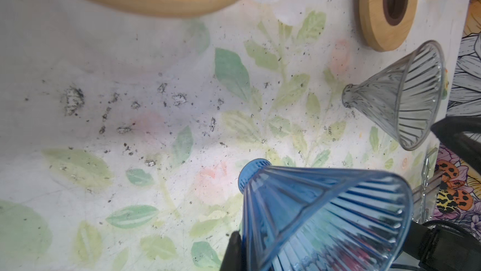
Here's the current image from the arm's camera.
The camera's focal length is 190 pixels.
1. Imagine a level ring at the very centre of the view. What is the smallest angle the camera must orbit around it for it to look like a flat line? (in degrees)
60
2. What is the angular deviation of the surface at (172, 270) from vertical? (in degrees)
90
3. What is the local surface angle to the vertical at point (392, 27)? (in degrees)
88
